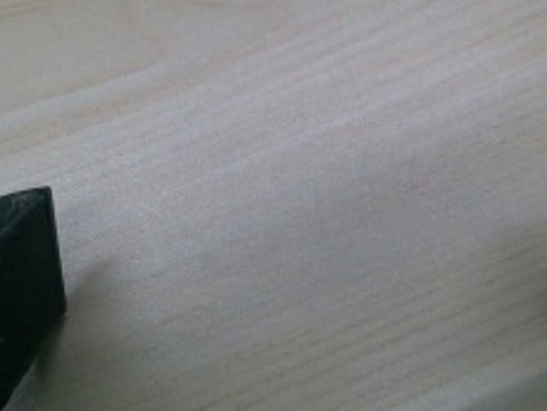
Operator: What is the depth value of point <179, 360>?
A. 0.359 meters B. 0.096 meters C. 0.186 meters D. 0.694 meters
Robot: B.
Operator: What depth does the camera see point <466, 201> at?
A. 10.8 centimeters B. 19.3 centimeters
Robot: A.
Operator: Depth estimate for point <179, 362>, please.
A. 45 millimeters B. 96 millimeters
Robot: B.
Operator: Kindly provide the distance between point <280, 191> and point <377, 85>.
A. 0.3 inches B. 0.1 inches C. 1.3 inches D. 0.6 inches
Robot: C.
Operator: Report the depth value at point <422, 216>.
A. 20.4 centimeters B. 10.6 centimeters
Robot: B.
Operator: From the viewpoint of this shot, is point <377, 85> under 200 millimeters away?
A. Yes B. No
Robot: A.
